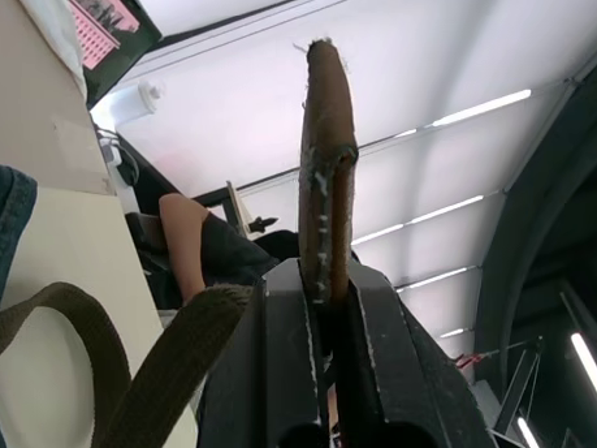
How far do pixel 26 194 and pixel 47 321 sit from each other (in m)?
0.12

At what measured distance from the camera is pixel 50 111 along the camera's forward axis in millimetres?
477

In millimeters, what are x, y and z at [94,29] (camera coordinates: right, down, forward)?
(-332, -316, 829)

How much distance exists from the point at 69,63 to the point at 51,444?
406 millimetres

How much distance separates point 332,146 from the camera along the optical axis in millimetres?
66

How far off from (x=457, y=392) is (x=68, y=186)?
18.16 inches

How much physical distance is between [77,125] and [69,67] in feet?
0.22

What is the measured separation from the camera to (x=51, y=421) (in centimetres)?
30.6

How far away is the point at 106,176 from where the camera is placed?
1.871 feet

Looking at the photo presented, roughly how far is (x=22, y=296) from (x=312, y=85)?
29.9 centimetres

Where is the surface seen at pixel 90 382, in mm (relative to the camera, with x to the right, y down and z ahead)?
(-153, 116, 367)

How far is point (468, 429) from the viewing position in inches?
2.39

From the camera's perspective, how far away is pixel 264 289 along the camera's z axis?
0.259 ft

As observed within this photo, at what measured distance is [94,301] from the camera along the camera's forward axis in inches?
14.58

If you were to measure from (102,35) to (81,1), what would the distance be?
57 mm

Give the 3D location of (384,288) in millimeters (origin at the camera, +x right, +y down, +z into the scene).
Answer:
(13, 10, 79)

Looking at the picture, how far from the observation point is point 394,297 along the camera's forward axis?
77 mm

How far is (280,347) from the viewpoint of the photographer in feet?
0.22
